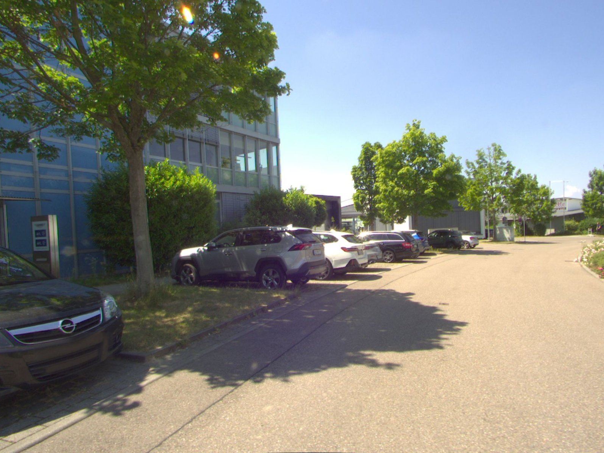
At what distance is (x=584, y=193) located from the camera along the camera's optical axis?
5361 centimetres

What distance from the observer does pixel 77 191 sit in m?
14.8

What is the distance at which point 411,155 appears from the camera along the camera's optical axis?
27.1 m

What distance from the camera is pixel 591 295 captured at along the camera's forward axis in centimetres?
876

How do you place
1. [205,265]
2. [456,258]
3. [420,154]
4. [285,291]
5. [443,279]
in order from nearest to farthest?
[285,291] < [205,265] < [443,279] < [456,258] < [420,154]

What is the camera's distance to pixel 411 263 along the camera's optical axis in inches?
683

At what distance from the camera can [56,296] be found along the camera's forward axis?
12.2ft

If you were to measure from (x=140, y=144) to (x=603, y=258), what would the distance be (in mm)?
15417

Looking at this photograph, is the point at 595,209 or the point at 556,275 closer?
the point at 556,275

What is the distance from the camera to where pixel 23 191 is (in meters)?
13.2

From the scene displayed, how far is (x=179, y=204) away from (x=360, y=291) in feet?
24.9

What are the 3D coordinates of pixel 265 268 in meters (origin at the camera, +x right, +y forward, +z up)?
(-0.91, 9.37, -1.02)

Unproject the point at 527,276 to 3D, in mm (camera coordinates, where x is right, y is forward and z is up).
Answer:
(7574, 12291, -1633)

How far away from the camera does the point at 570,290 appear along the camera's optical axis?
30.9 feet

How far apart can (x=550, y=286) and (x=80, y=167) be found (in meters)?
16.9

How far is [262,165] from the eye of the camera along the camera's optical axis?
2611 cm

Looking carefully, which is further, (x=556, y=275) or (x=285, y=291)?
(x=556, y=275)

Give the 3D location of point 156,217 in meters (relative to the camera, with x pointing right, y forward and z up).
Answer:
(-4.97, 12.73, 0.30)

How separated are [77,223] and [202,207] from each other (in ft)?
16.3

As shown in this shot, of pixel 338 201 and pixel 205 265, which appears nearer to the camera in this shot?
pixel 205 265

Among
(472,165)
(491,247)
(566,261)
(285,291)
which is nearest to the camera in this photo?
(285,291)

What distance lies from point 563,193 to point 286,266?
62292mm

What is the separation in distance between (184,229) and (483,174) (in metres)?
34.4
